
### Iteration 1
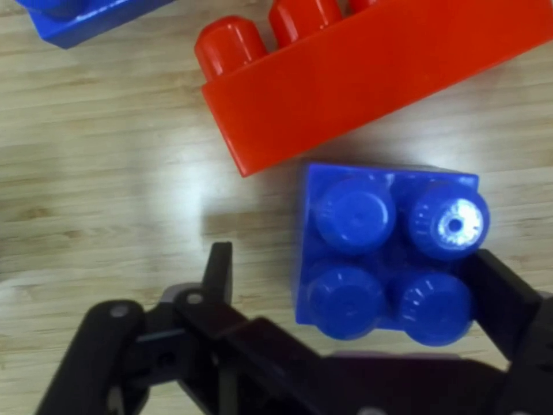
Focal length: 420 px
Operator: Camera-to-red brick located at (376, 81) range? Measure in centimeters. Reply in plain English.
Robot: The depth is 15.3 centimetres.
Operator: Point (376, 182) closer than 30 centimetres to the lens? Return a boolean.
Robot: True
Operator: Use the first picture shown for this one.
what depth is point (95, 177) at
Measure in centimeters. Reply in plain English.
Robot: It's about 19.5 centimetres away.

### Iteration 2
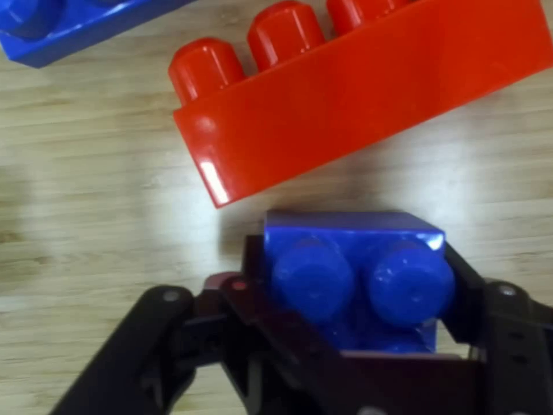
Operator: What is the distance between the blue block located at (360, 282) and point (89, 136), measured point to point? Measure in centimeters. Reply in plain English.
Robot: About 12.8 centimetres, straight-line.
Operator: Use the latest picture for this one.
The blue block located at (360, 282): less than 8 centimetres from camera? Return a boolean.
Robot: False
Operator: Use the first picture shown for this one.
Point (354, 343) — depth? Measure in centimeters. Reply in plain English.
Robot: I'd say 21.0 centimetres.
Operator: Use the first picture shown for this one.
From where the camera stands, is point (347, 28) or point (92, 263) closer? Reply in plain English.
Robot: I'd say point (347, 28).
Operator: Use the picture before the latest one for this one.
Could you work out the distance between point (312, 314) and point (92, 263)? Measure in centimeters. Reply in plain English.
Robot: Somewhere around 11.4 centimetres.
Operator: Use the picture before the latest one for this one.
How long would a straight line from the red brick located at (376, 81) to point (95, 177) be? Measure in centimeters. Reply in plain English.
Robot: Close to 13.1 centimetres.
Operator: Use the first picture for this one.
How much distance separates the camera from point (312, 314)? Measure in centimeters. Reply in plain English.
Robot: About 15.2 centimetres from the camera.
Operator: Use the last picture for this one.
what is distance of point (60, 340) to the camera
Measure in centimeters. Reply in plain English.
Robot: Estimated at 19.7 centimetres.
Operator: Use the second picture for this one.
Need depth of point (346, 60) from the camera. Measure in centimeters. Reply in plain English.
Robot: I'd say 14.1 centimetres.
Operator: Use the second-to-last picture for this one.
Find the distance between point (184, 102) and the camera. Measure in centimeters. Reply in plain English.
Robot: Around 18.9 centimetres.
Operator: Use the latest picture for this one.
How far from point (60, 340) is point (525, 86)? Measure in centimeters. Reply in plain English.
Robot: I get 23.3 centimetres.
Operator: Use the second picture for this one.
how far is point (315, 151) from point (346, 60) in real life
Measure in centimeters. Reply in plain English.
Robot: My estimate is 3.2 centimetres.
